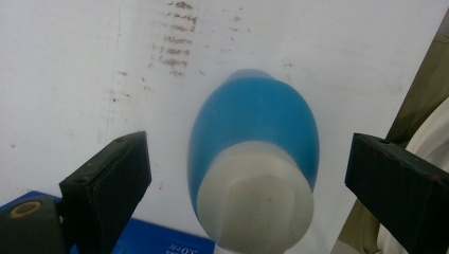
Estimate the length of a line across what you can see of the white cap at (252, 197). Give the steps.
True size ≈ 3.1 cm
Edges: (198, 197), (311, 197)
Apparent size = 311 - 198 = 113 px
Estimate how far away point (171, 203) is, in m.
0.282
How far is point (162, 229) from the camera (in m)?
0.286
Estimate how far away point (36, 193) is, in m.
0.292
